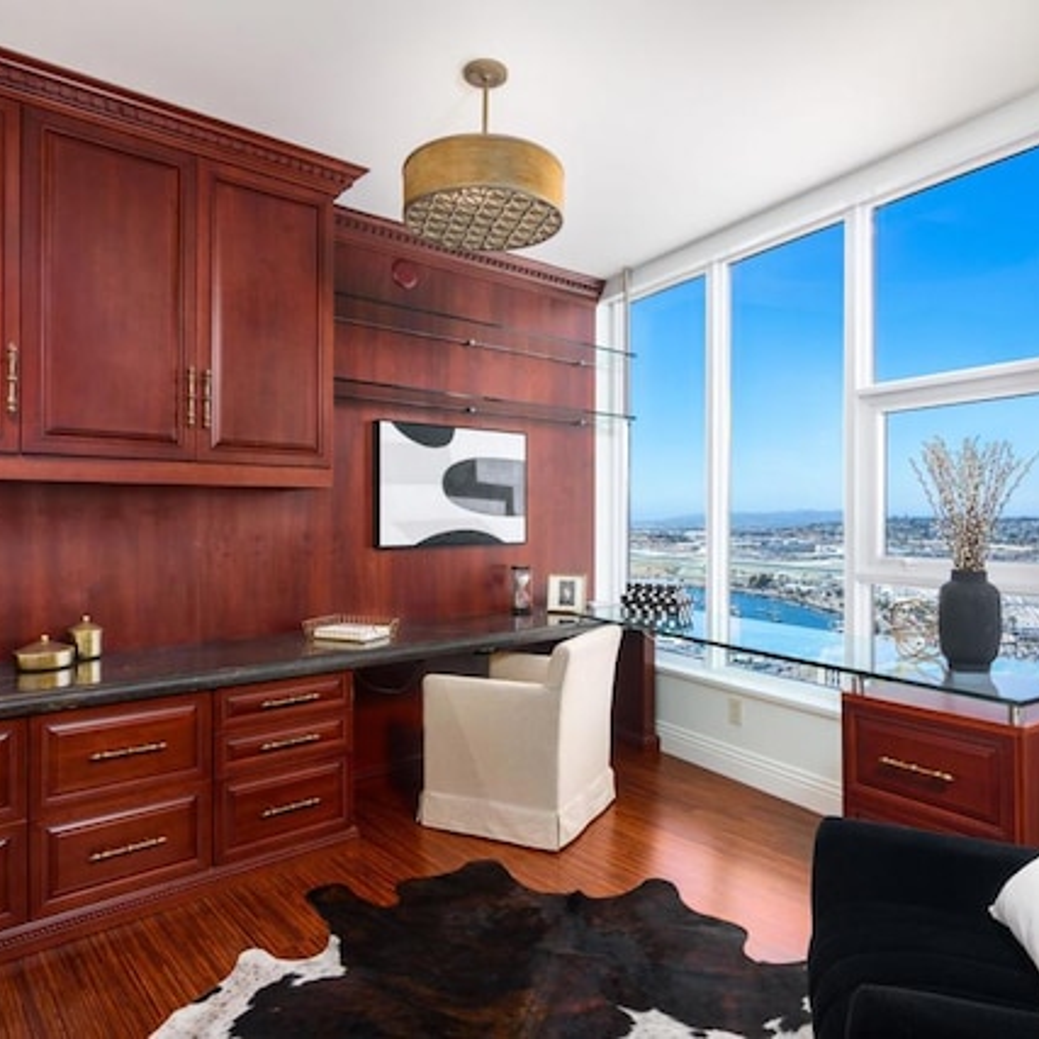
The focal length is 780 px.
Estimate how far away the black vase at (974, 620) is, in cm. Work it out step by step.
Endpoints: (970, 568), (970, 672)
Actual span ~ 31.9 cm
Span in pixels = 672 - 568 = 104 px
Distance from the camera = focal length * actual span / span in pixels = 780 * 31.9 / 104 = 239.2 cm
